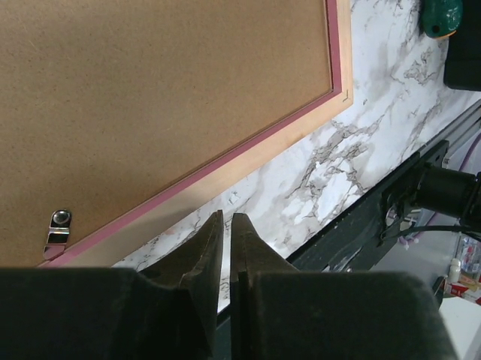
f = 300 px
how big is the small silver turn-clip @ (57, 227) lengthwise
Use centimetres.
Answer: 2.3
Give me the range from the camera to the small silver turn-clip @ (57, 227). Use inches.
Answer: 4.9
